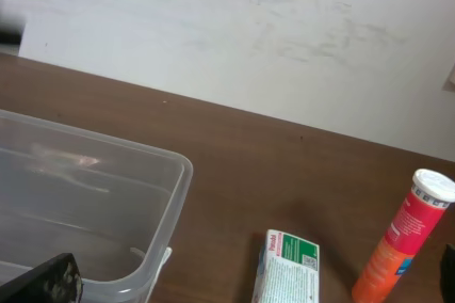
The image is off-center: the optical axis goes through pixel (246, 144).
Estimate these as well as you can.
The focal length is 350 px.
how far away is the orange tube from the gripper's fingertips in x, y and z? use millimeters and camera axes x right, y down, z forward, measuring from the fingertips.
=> (123, 40, 173)
